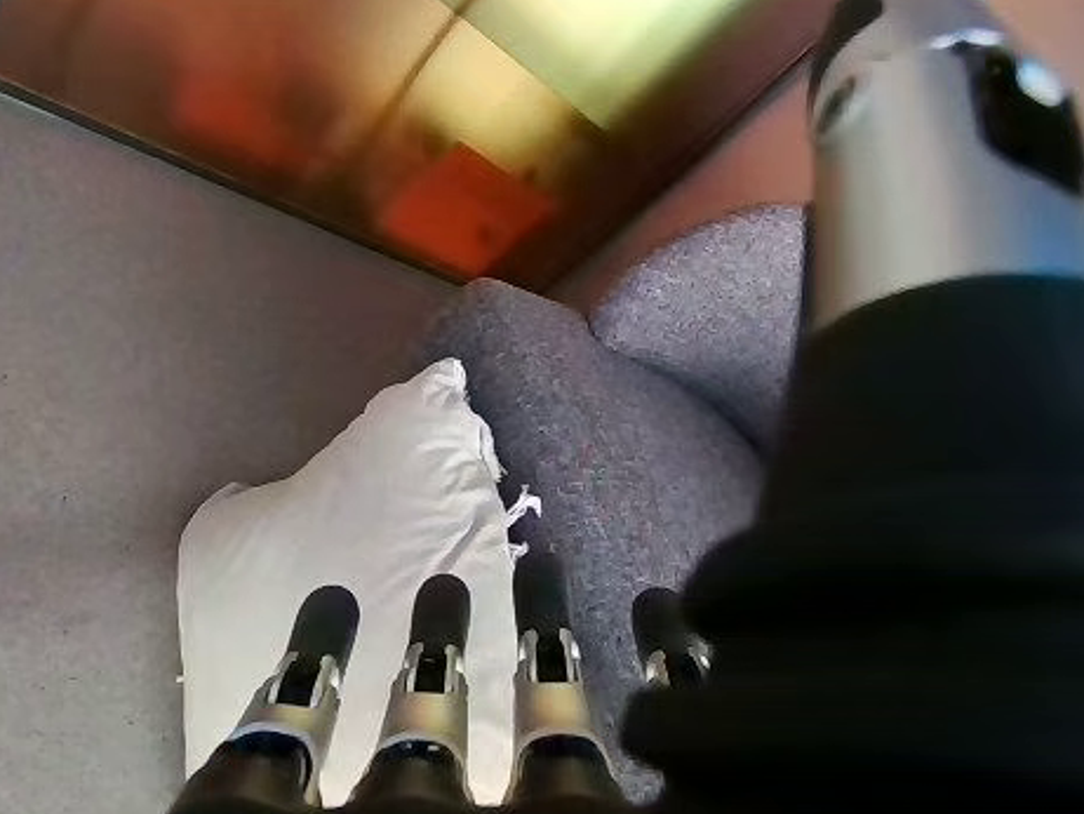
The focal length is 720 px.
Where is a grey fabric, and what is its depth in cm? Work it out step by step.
Location: (701, 311)
Endpoints: (678, 382), (798, 205)
Size in the image = √((798 - 678)² + (382 - 205)²) = 214 px
Real size ≈ 26.1 cm
Depth = focal length · real size / size in the image = 720 · 26.1 / 214 = 87.8 cm
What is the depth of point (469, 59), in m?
1.15
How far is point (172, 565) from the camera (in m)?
0.76
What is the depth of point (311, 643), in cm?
12.0
